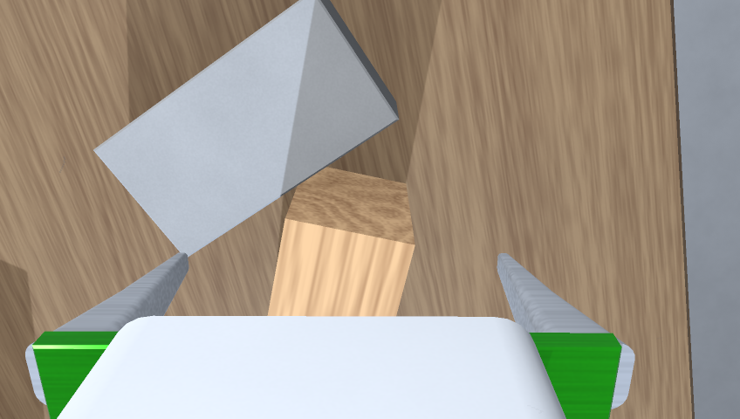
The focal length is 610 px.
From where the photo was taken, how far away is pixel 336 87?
0.19 meters

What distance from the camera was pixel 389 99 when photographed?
7.85 inches

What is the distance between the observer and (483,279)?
24.3 cm

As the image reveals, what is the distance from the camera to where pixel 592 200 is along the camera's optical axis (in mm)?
231

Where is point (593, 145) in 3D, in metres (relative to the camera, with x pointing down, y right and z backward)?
(-0.023, 0.082, -0.223)

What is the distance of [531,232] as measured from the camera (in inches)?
9.29

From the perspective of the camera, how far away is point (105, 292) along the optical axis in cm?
24.7

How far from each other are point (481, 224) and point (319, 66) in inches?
3.60

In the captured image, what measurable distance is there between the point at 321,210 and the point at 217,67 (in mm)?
53

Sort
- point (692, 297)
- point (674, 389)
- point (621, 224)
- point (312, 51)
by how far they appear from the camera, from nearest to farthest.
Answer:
point (312, 51)
point (621, 224)
point (674, 389)
point (692, 297)

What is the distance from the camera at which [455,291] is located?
0.24 m

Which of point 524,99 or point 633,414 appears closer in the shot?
point 524,99

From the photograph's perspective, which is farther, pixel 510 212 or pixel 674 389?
pixel 674 389

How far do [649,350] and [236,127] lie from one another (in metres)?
0.19

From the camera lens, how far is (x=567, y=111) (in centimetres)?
21.9

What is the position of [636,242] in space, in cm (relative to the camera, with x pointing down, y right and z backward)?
(1.3, 10.3, -23.7)

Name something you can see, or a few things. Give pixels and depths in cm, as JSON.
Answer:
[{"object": "block", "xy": [344, 247], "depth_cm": 17.7}]

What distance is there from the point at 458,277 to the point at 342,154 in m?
0.08
